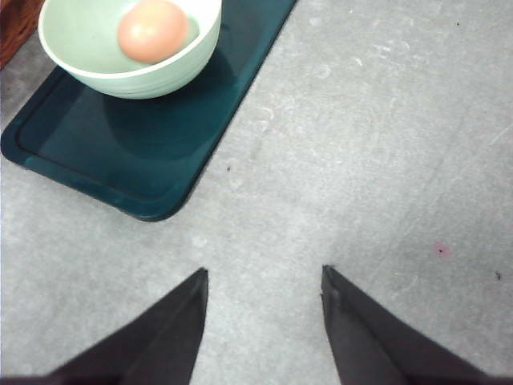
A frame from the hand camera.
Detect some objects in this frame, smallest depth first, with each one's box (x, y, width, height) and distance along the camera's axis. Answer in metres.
brown egg: [118, 0, 70, 63]; 0.276 m
dark green tray: [2, 0, 294, 221]; 0.277 m
light green bowl: [38, 0, 184, 99]; 0.283 m

